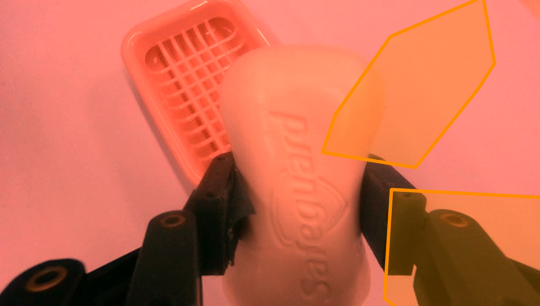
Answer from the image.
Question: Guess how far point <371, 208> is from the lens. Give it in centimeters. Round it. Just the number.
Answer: 8

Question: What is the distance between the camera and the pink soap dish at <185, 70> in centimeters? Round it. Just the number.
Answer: 19

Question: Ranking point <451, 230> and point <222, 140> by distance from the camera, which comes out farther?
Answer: point <222, 140>

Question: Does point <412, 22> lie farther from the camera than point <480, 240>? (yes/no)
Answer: Yes.

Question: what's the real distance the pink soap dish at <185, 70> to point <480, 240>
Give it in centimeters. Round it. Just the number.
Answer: 18

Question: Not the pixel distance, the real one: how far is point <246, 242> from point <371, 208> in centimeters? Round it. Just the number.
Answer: 4

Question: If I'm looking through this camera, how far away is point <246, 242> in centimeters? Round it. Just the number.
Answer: 8

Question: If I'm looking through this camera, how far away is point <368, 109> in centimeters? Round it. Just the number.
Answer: 8

